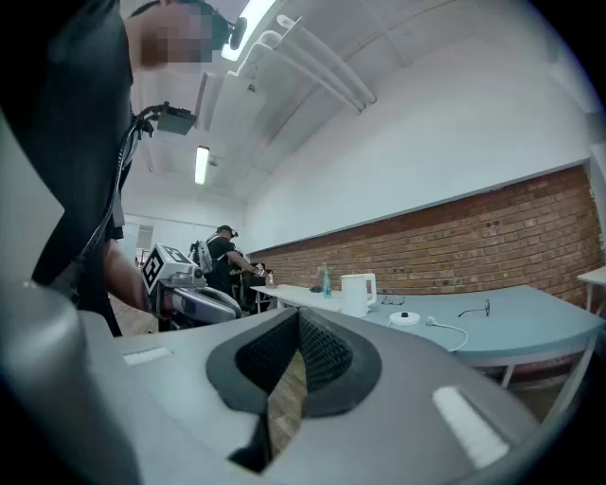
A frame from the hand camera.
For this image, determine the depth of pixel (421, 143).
roughly 87.4cm
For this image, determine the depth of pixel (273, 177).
roughly 311.9cm
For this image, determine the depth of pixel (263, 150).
roughly 248.1cm
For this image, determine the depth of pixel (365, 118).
roughly 134.3cm
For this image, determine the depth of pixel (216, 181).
roughly 333.1cm
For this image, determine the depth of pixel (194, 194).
roughly 337.5cm
